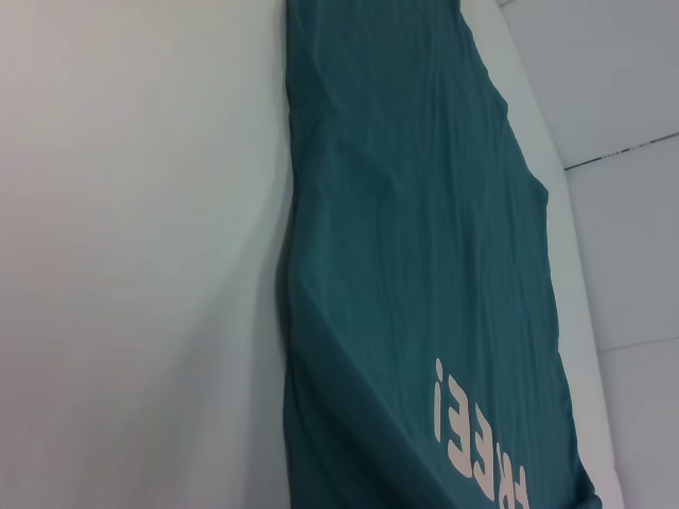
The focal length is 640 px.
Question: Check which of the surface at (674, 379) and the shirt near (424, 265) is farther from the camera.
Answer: surface at (674, 379)

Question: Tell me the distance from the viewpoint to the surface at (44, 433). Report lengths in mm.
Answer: 144

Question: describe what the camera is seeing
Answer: A teal garment with pale printed letters lies creased on a plain whitish surface, with a light tiled-looking area at the upper right.

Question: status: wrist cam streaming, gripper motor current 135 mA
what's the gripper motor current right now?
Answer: 135 mA

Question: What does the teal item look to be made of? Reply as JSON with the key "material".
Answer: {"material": "fabric"}

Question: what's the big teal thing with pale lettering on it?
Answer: It looks like a piece of clothing, probably a shirt.

